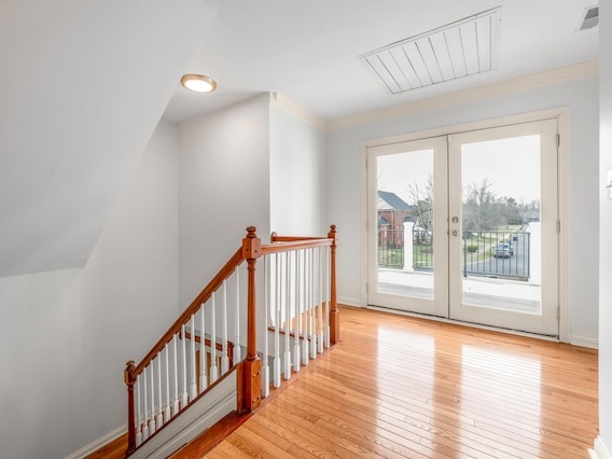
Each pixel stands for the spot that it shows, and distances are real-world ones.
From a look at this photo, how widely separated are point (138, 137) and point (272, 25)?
4.04 feet

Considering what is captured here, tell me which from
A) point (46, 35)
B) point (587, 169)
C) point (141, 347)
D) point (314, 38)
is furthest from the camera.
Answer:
point (141, 347)

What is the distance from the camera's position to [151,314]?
3663mm

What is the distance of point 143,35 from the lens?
5.47ft

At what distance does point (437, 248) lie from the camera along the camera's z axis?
324 cm

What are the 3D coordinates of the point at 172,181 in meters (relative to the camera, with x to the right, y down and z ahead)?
(-1.69, -0.61, 3.77)

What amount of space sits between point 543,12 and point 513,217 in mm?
1672

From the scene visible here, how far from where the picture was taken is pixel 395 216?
351cm

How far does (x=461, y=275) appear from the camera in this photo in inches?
123

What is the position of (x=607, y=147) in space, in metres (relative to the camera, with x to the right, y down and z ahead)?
(1.28, -0.35, 1.28)

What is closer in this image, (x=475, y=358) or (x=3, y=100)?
(x=3, y=100)

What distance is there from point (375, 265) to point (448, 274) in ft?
2.68

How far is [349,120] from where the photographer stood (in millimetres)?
3719

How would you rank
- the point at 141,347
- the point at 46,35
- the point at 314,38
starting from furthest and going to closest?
the point at 141,347 > the point at 314,38 > the point at 46,35

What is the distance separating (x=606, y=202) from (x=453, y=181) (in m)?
1.91

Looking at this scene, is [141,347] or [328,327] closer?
[328,327]

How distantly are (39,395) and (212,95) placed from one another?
3.42 meters

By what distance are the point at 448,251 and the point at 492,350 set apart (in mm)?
1028

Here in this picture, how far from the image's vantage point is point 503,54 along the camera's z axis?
2385 mm

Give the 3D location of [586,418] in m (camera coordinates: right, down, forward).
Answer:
(1.57, 1.06, 1.67)

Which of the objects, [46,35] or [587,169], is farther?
[587,169]

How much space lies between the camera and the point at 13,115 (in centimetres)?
160

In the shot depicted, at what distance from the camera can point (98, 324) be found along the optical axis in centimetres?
328
